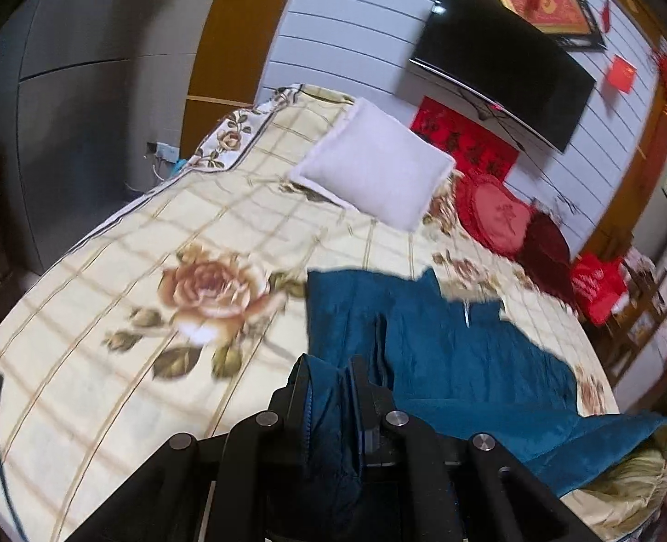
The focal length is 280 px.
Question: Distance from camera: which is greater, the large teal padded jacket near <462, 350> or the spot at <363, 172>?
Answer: The spot at <363, 172>

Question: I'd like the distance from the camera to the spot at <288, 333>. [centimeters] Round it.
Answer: 37 cm

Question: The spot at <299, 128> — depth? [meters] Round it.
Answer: 0.80 m

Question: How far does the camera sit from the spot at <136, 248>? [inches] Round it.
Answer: 15 in

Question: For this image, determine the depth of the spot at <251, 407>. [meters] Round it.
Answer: 0.27 m

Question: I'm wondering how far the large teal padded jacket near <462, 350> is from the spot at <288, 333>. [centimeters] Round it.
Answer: 24 cm

